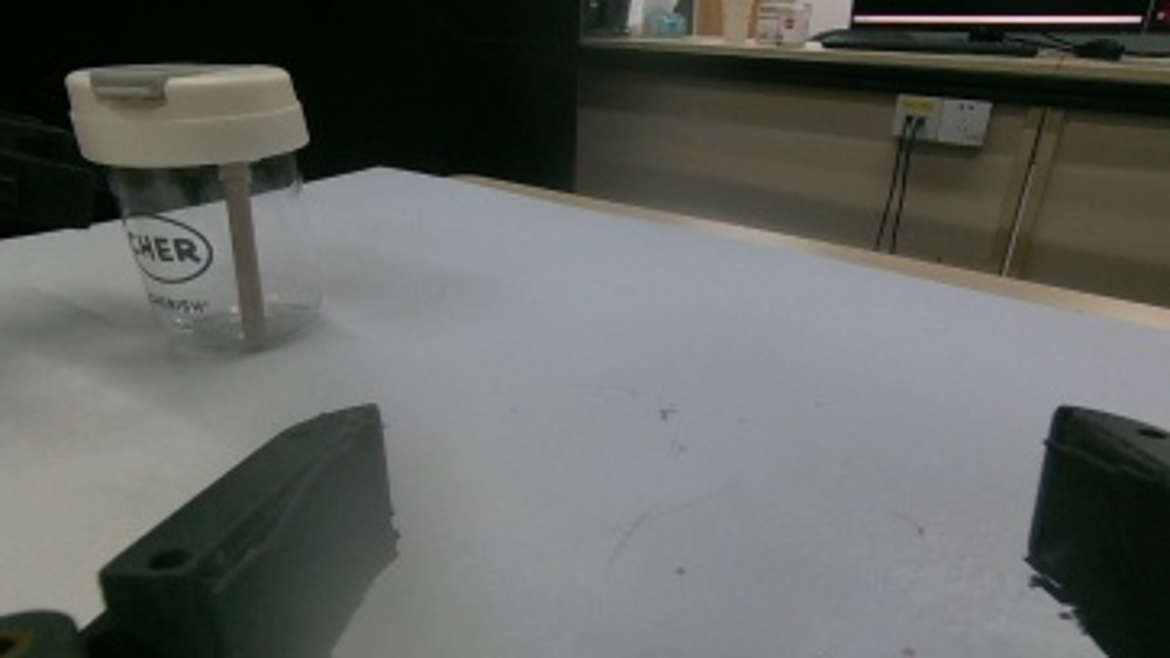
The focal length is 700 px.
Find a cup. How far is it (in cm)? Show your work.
Position in the image: (188, 130)
Edge pixels: (182, 67), (209, 346)
Size in pixels = sqrt((209 - 182)^2 + (346 - 67)^2) = 280 px
True size: about 11.5 cm
Distance from the camera = focal length * true size / size in pixels = 700 * 11.5 / 280 = 28.8 cm
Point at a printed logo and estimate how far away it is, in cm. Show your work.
Position in the image: (172, 249)
Edge pixels: (133, 249), (211, 249)
Size in pixels = 211 - 133 = 78 px
True size: about 3.3 cm
Distance from the camera = focal length * true size / size in pixels = 700 * 3.3 / 78 = 29.6 cm
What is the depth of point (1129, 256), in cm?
131.6
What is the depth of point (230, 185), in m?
0.278
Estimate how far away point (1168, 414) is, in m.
0.289
